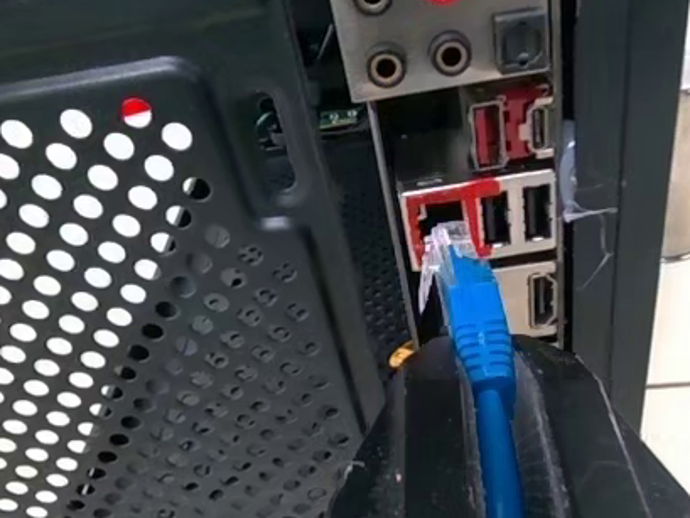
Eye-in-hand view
<question>Please report the distance between the lens and the red-rimmed port seen at <432, 210>.</question>
<answer>approx. 139 millimeters</answer>
<question>what's the real distance the spot at <34, 208> to the red-rimmed port seen at <432, 210></question>
<answer>approx. 76 millimeters</answer>
<question>Compute the depth of the spot at <147, 127> in camera coordinates.</question>
<answer>approx. 121 millimeters</answer>
<question>Estimate depth: the spot at <535, 176>.</question>
<answer>approx. 135 millimeters</answer>
<question>What's the spatial distance between the spot at <598, 102> and the spot at <147, 127>?</question>
<answer>approx. 82 millimeters</answer>
<question>I'm wondering how far the spot at <85, 154> is from the spot at <311, 115>.</question>
<answer>approx. 41 millimeters</answer>
<question>Depth of the spot at <85, 154> from the viewer?</question>
<answer>approx. 124 millimeters</answer>
